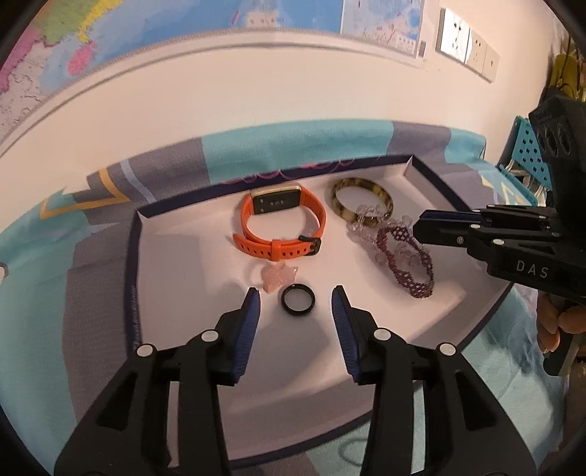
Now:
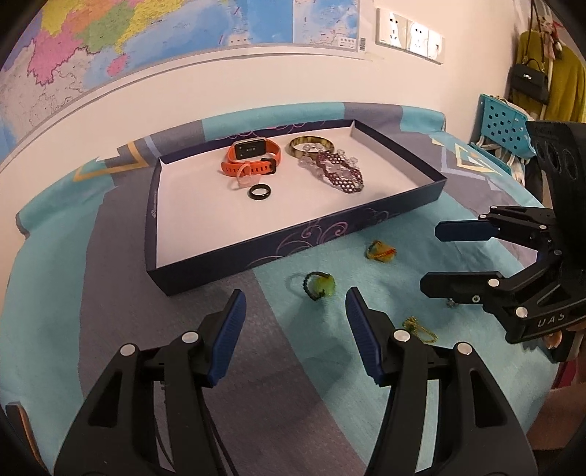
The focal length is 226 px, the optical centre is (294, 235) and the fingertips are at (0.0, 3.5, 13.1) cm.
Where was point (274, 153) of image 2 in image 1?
[316, 217]
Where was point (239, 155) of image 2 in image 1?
[259, 211]
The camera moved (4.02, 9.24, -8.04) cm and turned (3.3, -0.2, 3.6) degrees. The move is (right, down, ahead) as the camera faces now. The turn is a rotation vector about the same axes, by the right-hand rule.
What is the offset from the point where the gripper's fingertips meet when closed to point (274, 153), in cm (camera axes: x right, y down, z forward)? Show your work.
Match in image 1: (316, 217)
Lens distortion: small
Without the rotation = (316, 217) rotated by (-3.3, 0.2, -3.6) degrees = (316, 229)
Parallax in y = 229 − 153 = 76 px
Pixels from centre = 229 − 235 = -6 px
Depth = (focal length × move down − pixels from centre × move ahead) / parallax = (226 × 9.24 − (-6) × (-8.04)) / 76 = (2088.24 − 48.24) / 76 = 2040 / 76 = 26.8 cm
Right of the camera ≈ -2.5 cm
Down from the camera ≈ -10.2 cm
Offset = (right, down, depth) − fingertips = (-2.5, -10.2, 26.8) − (0.0, 3.5, 13.1) = (-2.5, -13.7, 13.7) cm
Between the fingers? no
